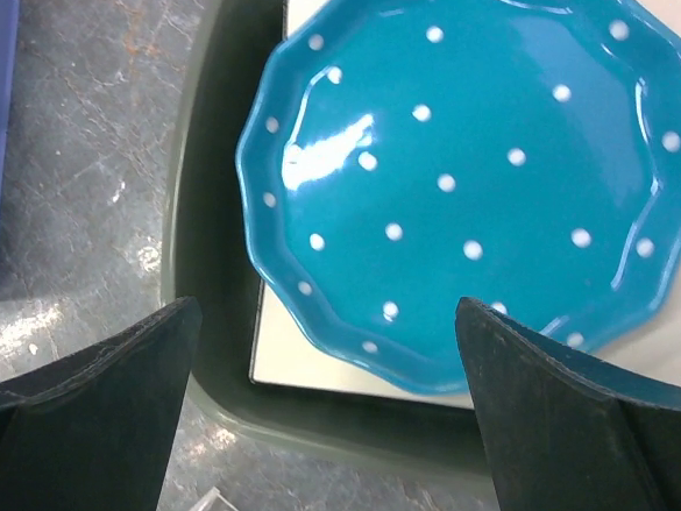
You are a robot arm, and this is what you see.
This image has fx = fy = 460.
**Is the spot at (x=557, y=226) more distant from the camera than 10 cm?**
yes

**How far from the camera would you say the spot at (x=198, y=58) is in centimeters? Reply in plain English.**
From the lens, the spot at (x=198, y=58) is about 22.4 cm away.

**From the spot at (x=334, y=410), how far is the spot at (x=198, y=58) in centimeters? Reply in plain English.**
The distance from the spot at (x=334, y=410) to the spot at (x=198, y=58) is 18.8 cm.

